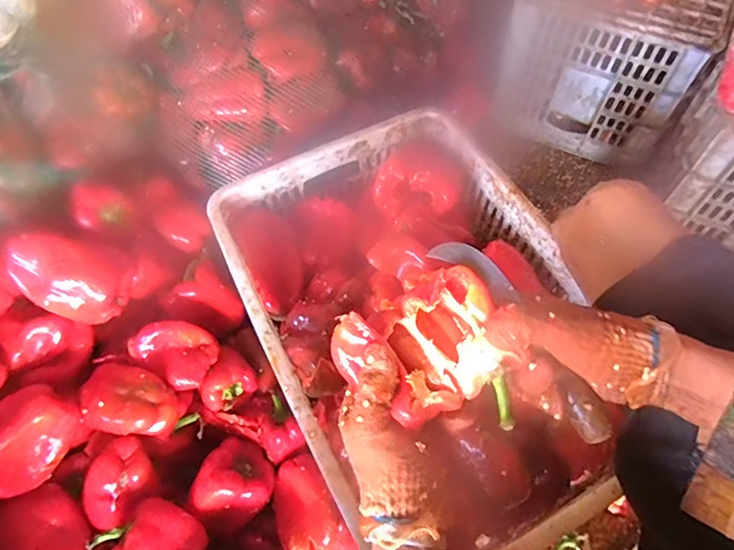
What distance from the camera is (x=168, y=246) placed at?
0.652m

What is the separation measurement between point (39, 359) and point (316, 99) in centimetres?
50.8

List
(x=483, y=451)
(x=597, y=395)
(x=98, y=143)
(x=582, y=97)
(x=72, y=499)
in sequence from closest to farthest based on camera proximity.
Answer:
(x=597, y=395) < (x=483, y=451) < (x=72, y=499) < (x=98, y=143) < (x=582, y=97)

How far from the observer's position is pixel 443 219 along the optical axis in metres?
0.630

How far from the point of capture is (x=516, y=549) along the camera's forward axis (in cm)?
40.3

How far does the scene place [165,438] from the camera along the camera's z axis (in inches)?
23.32

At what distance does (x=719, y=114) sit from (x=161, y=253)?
2.478ft

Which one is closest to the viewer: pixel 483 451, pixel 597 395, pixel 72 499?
pixel 597 395

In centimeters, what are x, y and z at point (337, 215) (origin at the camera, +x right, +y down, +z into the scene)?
(-4.0, -8.0, 64.6)

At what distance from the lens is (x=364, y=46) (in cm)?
76.7

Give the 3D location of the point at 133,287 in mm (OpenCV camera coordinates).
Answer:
(-304, 16, 625)

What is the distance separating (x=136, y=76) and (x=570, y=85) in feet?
2.330

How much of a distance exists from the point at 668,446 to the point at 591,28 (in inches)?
25.60

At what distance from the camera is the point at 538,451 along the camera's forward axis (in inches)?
18.54

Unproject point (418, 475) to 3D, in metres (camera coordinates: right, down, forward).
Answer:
(0.034, 0.133, 0.319)

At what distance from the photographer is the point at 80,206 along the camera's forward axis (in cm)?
61.0

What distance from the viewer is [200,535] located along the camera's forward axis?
1.780ft

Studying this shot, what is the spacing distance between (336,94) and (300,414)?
495 mm

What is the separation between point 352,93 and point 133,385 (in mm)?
519

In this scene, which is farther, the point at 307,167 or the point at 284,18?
the point at 284,18

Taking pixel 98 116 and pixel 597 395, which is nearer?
pixel 597 395

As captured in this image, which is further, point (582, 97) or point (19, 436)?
point (582, 97)

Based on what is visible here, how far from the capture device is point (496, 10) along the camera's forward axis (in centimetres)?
104.4
